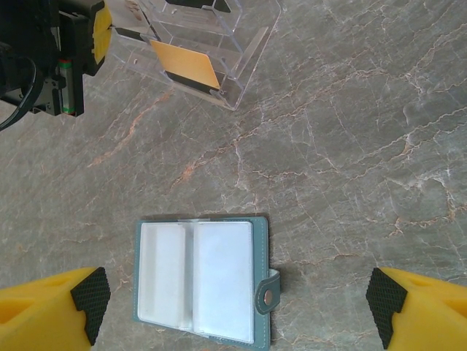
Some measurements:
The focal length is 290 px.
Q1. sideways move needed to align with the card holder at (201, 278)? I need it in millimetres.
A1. left 32

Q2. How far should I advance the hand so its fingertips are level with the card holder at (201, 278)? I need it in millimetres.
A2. 120

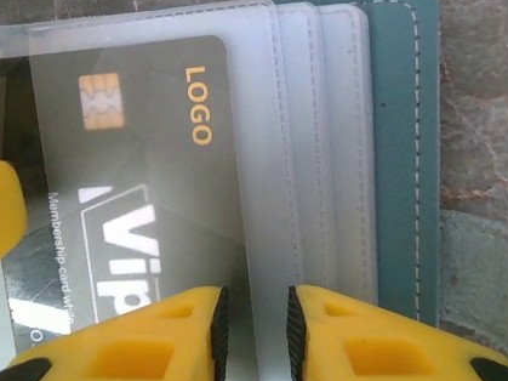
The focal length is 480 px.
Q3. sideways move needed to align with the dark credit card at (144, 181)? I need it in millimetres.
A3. left 23

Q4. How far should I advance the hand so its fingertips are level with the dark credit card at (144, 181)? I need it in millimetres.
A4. 12

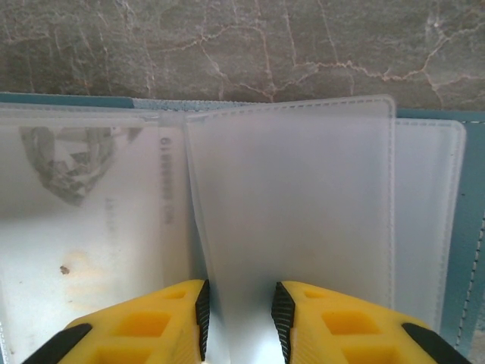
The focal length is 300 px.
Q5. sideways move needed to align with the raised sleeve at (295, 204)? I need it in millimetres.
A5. right 13

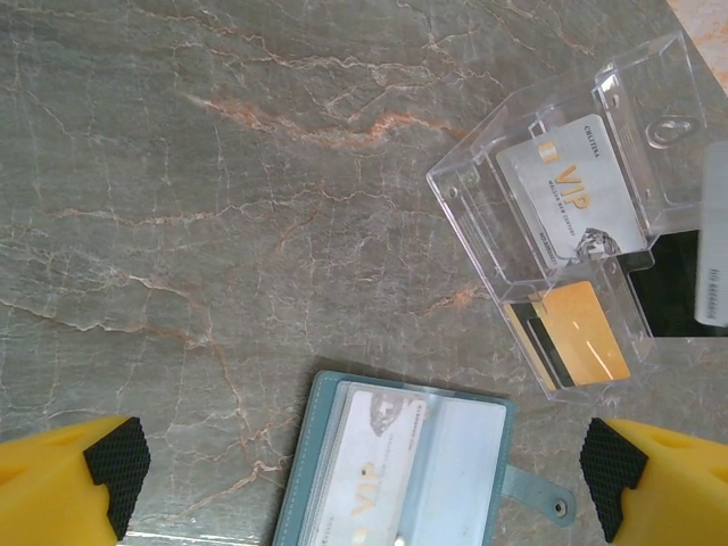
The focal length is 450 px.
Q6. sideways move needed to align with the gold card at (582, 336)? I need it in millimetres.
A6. right 144

